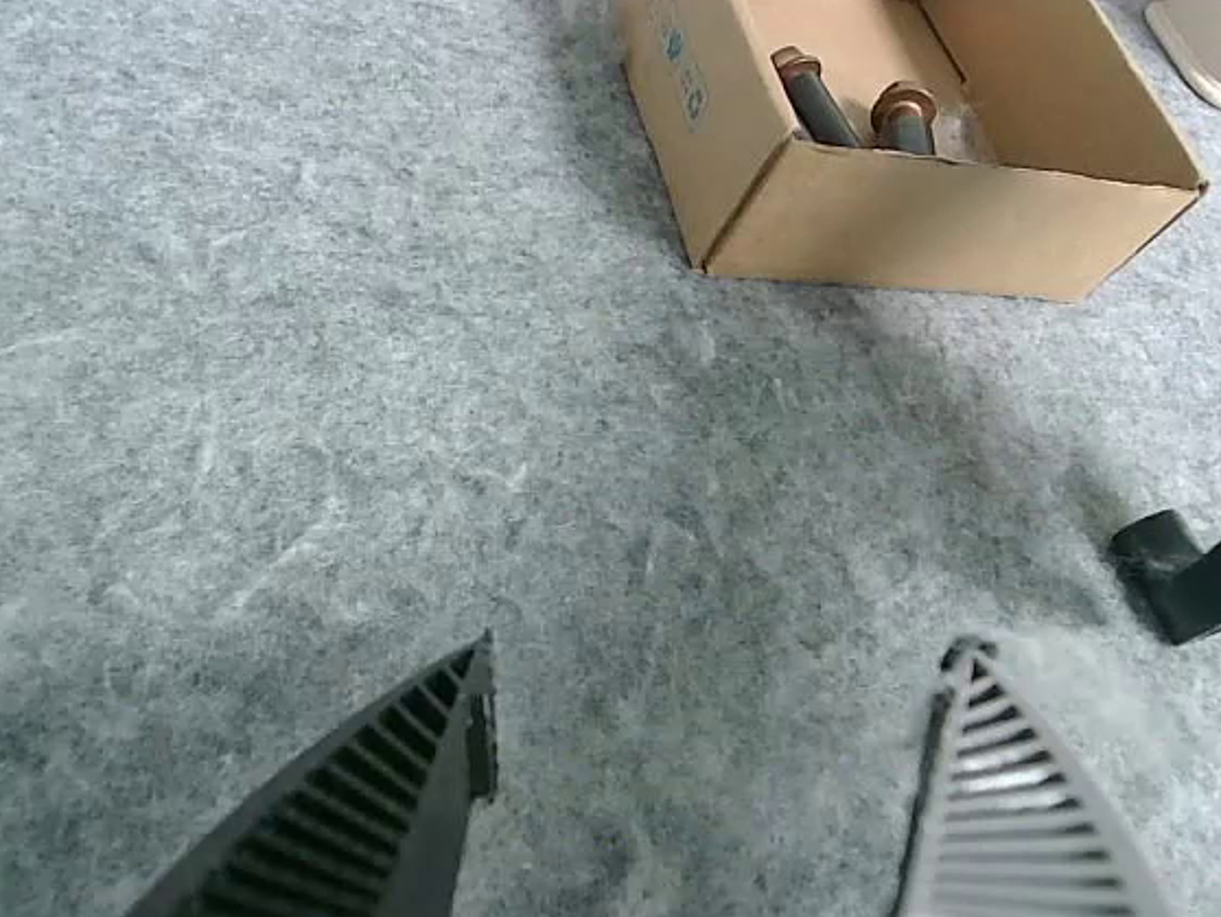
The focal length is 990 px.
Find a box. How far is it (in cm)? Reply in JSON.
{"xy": [909, 213], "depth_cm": 26.7}
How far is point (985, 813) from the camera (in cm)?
9.3
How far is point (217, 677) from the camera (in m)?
0.179
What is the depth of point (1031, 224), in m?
0.283
